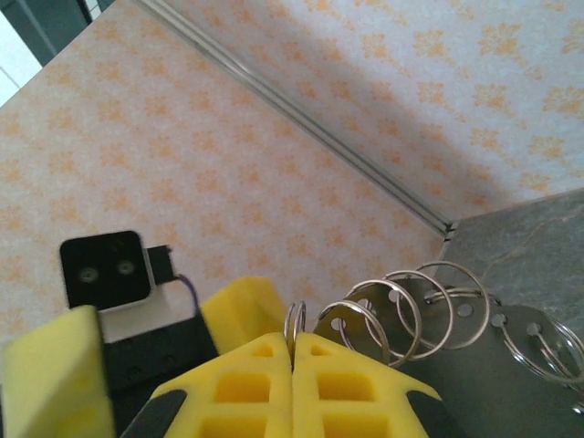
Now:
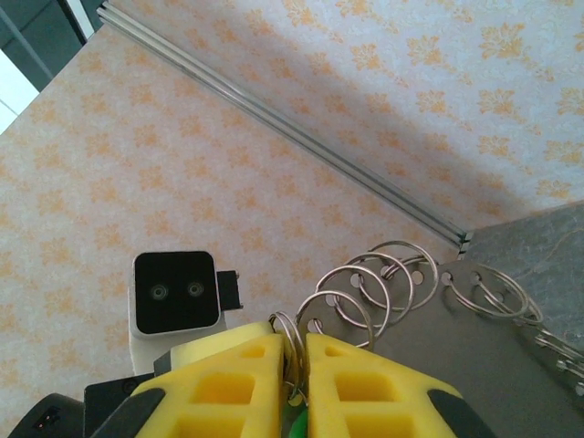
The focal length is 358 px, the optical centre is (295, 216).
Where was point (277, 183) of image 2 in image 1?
[279, 162]
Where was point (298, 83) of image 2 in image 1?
[307, 67]
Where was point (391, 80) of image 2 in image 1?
[395, 70]
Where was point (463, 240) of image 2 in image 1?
[448, 229]
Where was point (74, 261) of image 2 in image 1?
[81, 220]
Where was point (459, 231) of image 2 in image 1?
[446, 220]
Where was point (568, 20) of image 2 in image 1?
[557, 24]
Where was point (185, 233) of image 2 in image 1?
[189, 202]
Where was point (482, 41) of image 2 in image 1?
[481, 38]
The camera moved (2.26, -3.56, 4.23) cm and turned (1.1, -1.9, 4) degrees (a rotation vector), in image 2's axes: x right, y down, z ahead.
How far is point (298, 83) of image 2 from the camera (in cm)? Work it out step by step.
In image 1: (307, 67)
Lens distortion: small
Corrected for the turn = (307, 67) rotated by (-1.1, 1.9, -4) degrees = (309, 74)
Parallax in x = 309 − 298 = 11 px
Pixels from centre = 309 − 295 = 14 px
Depth = (focal length × move right − pixels from centre × move ahead) / parallax = (358 × 2.26 − 14 × 4.23) / 11 = (809.08 − 59.22) / 11 = 749.86 / 11 = 68.2 cm
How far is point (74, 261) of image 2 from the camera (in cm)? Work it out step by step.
In image 1: (81, 220)
Lens distortion: small
Corrected for the turn = (81, 220) rotated by (-1.1, 1.9, -4) degrees = (98, 241)
Parallax in x = 98 − 74 = 24 px
Pixels from centre = 98 − 295 = -197 px
Depth = (focal length × move right − pixels from centre × move ahead) / parallax = (358 × 2.26 − (-197) × 4.23) / 24 = (809.08 − (-833.31)) / 24 = 1642.39 / 24 = 68.4 cm
